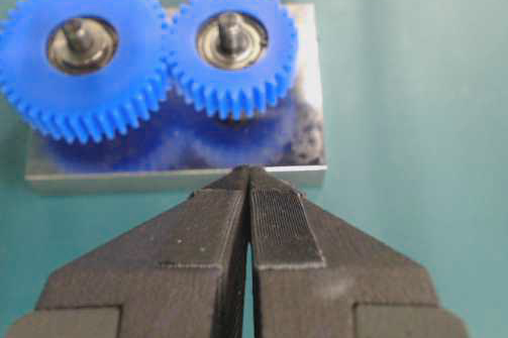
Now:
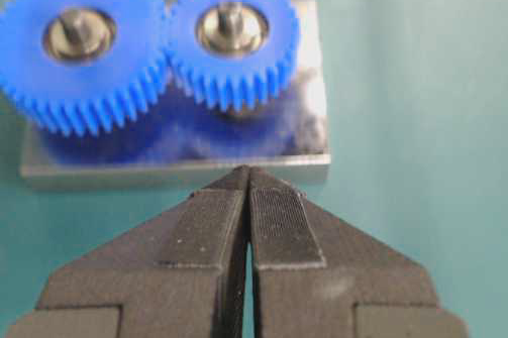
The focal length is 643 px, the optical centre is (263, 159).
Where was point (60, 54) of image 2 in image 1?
[63, 63]
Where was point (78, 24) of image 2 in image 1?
[80, 33]
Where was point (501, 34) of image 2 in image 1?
[496, 39]
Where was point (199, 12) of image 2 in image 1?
[200, 21]
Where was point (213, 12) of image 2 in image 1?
[213, 22]
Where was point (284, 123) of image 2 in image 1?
[282, 130]
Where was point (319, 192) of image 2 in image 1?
[317, 193]
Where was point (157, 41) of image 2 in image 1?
[158, 50]
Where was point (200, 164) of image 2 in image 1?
[200, 170]
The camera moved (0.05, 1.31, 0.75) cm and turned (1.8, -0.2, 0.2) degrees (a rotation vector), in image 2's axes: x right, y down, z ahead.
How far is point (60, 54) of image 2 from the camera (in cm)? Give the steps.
Same point in image 1: (63, 63)
Lens distortion: small
With the camera's turn undone = (63, 63) rotated by (-1.8, 0.2, -0.2) degrees = (66, 84)
Disparity in y = 84 − 54 = 30 px
Pixels from centre = 84 − 159 = -75 px
Depth = (focal length × move down − pixels from centre × move ahead) ÷ disparity = (643 × 1.31 − (-75) × 0.75) ÷ 30 = (842.33 − (-56.25)) ÷ 30 = 898.58 ÷ 30 = 30.0 cm
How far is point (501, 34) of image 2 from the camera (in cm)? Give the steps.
Same point in image 1: (496, 39)
Lens distortion: small
With the camera's turn undone = (496, 39) rotated by (-1.8, 0.2, -0.2) degrees = (497, 59)
Disparity in y = 59 − 34 = 25 px
Pixels from centre = 59 − 159 = -100 px
Depth = (focal length × move down − pixels from centre × move ahead) ÷ disparity = (643 × 1.31 − (-100) × 0.75) ÷ 25 = (842.33 − (-75)) ÷ 25 = 917.33 ÷ 25 = 36.7 cm
